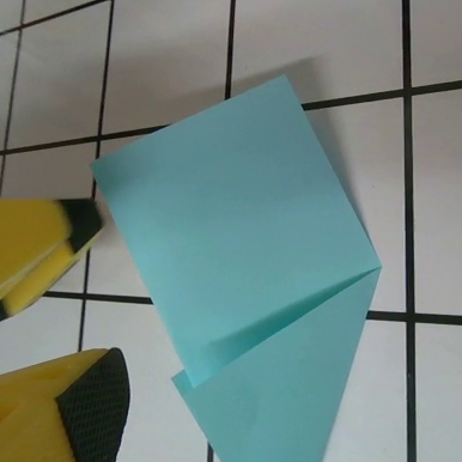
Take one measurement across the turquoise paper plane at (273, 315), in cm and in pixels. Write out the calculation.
Actual size ≈ 16.0 cm
Edge pixels: (187, 119), (328, 438)
Size in the image = √((328 − 187)² + (438 − 119)²) = 349 px
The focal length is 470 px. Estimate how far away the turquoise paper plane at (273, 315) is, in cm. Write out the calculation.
Distance = focal length × actual size / size in the image = 470 × 16.0 / 349 = 21.5 cm
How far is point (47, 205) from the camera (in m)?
0.163
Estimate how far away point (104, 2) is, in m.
0.322
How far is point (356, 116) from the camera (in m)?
0.225
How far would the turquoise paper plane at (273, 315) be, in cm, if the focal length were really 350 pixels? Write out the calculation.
Distance = focal length × actual size / size in the image = 350 × 16.0 / 349 = 16.0 cm
